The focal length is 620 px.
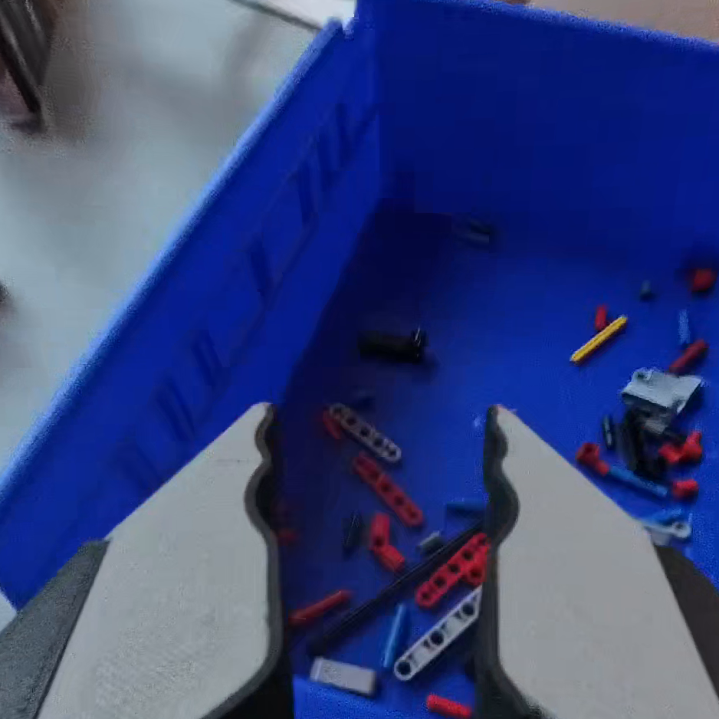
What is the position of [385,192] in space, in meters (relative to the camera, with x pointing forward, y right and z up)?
(0.365, 0.016, 0.088)

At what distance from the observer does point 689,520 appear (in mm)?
239

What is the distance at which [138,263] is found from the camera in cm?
34.0

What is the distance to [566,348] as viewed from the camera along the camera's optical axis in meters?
0.30

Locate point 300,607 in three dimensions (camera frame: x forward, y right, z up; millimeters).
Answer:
(220, -22, -94)

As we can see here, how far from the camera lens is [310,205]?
0.28 meters

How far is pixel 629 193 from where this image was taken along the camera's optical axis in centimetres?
32.0

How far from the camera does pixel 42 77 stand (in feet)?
1.48

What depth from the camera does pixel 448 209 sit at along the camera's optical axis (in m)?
0.36

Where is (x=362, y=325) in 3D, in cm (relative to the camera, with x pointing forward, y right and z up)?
(30.9, 0.2, 1.3)

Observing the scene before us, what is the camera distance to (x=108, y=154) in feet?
1.31

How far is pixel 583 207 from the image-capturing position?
0.33m
